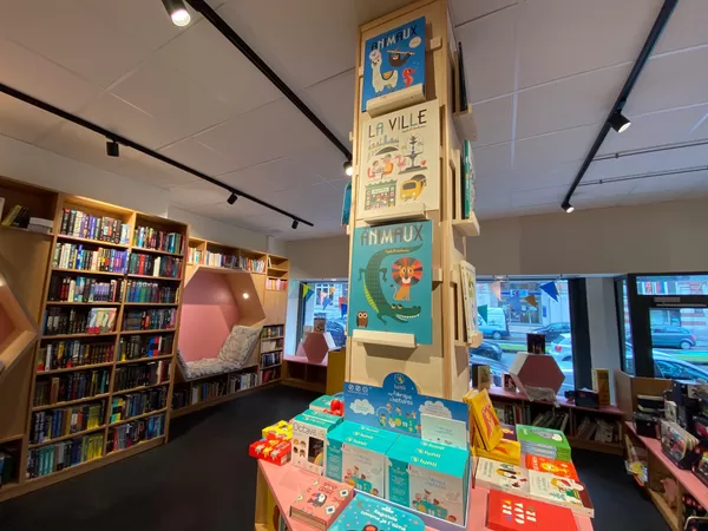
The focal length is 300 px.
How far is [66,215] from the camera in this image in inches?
106

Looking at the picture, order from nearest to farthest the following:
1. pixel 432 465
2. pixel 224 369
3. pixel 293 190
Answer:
pixel 432 465
pixel 293 190
pixel 224 369

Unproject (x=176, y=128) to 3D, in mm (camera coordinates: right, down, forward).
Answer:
(-1448, -1121, 2430)

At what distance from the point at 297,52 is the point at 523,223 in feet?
12.5

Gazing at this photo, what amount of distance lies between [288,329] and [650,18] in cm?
626

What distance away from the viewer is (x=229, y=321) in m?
5.30

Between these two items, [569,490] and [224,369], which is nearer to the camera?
[569,490]

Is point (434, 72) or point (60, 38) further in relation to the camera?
point (60, 38)

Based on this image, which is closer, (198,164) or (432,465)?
(432,465)

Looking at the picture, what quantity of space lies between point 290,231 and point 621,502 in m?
5.39

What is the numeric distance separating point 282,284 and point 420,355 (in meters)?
4.85

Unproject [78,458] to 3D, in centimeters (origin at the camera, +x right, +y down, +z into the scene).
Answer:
(-248, 174, 269)

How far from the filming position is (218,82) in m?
1.91

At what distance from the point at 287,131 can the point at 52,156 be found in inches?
96.2

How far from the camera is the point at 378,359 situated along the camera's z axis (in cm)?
124

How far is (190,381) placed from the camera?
420cm

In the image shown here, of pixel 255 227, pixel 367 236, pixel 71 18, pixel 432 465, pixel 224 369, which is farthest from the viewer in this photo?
pixel 255 227

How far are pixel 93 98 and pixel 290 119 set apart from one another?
138cm

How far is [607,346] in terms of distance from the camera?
158 inches

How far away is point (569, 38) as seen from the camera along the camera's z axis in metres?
1.50

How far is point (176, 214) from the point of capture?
444 centimetres

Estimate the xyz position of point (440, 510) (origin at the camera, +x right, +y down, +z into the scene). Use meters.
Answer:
(0.26, 0.74, 0.90)

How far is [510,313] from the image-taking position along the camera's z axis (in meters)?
4.57
